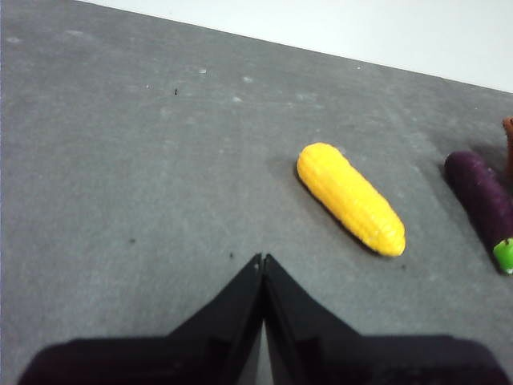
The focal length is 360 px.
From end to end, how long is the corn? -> Estimated 13.3 centimetres.
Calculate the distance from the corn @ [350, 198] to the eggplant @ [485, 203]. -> approx 16.0 centimetres
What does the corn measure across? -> Probably around 4.5 centimetres.
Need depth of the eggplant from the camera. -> 36.9 centimetres or so.
